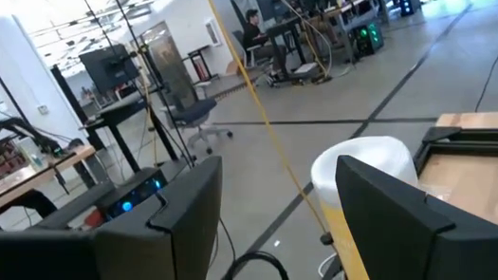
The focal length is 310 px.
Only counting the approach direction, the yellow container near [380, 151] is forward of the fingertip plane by 19.7 centimeters.
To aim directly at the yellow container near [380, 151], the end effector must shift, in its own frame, down.
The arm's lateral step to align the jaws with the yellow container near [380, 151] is 13.0 centimeters right.
